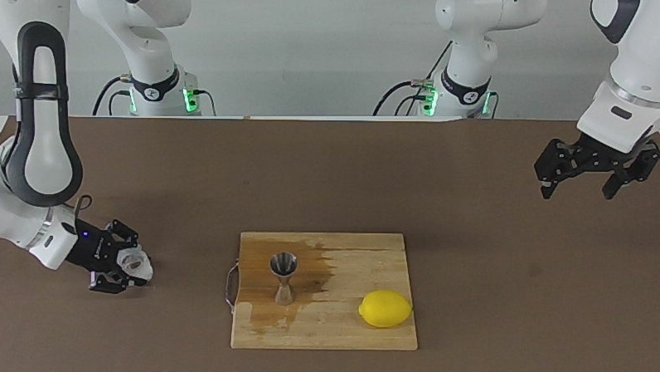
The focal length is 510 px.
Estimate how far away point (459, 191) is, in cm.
111.9
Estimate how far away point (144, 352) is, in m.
0.897
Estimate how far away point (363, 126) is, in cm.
124.0
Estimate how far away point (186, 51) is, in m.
1.843
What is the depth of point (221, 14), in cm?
171.7
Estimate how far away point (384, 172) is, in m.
1.152
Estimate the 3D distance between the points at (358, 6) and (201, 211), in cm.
100.5
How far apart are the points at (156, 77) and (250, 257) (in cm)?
56.4
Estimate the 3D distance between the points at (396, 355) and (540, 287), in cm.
32.1
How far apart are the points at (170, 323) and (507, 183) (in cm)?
77.4
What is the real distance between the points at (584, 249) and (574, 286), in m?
0.093
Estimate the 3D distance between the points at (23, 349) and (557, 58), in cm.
193.4
